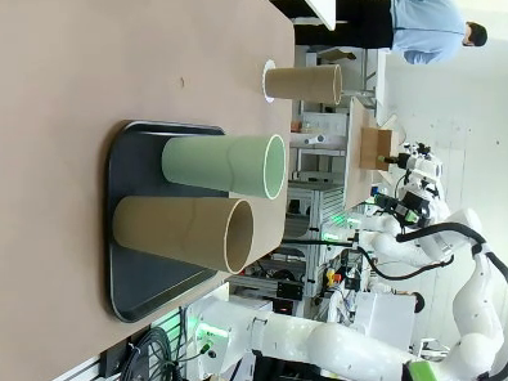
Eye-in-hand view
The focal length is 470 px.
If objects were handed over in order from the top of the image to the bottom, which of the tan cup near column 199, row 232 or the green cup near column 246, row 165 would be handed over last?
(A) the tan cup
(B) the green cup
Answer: (A)
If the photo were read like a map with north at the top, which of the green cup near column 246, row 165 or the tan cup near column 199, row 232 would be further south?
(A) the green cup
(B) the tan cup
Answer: (B)
